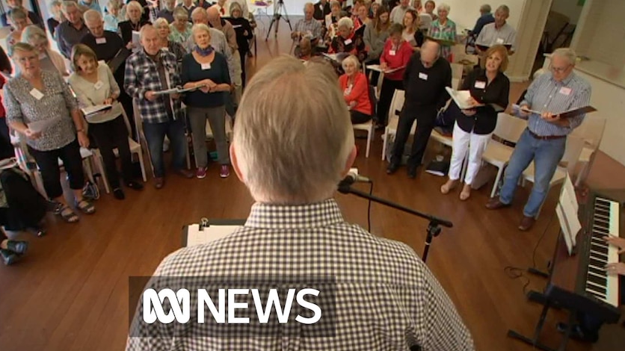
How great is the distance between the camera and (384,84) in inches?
203

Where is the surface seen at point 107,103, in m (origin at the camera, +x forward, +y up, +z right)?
(3.36, 0.64, -1.83)

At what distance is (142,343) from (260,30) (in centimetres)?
1214

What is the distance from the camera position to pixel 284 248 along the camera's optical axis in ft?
2.20

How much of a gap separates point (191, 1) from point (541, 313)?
20.4 ft

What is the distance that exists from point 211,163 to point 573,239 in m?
3.57

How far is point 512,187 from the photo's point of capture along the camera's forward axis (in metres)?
3.60

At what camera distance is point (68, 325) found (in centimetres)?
242

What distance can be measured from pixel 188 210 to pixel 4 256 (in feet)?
4.64

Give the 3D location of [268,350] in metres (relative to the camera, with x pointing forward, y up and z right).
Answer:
(0.69, -0.32, -0.08)

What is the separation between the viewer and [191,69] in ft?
11.9

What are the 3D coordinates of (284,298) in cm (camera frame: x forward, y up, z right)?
(69, -22, -5)

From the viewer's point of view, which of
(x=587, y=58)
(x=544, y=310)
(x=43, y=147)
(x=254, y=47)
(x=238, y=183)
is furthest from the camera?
(x=254, y=47)

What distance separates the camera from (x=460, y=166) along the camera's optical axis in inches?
155

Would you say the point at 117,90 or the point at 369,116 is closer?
the point at 117,90

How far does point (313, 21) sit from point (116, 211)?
483 cm

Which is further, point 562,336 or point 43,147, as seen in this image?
point 43,147

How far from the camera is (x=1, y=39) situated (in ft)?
16.9

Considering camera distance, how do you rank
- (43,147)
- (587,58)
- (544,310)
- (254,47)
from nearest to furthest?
(544,310)
(43,147)
(587,58)
(254,47)

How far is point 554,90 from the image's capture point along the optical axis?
10.0 feet

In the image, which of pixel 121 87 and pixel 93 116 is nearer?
pixel 93 116

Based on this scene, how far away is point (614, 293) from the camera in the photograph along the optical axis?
1.88 meters

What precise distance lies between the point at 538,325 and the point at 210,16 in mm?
4849
